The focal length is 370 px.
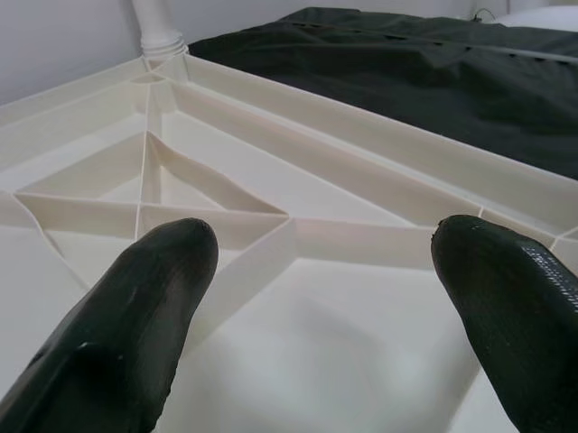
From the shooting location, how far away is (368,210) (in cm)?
20.8

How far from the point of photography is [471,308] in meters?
0.084

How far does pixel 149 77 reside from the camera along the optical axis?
362 millimetres

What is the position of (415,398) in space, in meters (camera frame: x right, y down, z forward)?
(0.042, 0.062, 0.125)

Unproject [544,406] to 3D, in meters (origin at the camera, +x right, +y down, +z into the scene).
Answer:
(0.043, 0.032, 0.062)

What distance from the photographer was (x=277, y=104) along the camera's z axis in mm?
307

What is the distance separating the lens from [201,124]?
31.5 cm

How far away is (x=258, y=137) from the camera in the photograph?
0.276 metres

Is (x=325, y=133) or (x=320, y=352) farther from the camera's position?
(x=325, y=133)

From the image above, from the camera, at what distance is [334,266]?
178mm

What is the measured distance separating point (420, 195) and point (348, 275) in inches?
2.41

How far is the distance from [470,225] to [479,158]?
13.6 centimetres

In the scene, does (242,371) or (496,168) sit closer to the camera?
(242,371)

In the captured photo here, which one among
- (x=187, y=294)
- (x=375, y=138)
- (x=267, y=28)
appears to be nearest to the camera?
(x=187, y=294)

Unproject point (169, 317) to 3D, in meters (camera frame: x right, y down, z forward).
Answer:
(-0.024, 0.020, 0.071)

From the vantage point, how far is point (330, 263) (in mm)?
179

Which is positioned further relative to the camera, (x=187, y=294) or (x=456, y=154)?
(x=456, y=154)

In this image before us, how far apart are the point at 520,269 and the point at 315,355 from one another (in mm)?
92

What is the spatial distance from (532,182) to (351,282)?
0.104m

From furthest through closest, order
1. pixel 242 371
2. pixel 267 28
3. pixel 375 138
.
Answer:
pixel 267 28
pixel 375 138
pixel 242 371

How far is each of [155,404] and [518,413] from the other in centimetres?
6.6

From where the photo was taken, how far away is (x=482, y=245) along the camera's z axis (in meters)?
0.077

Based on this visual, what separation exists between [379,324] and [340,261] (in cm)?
3.9
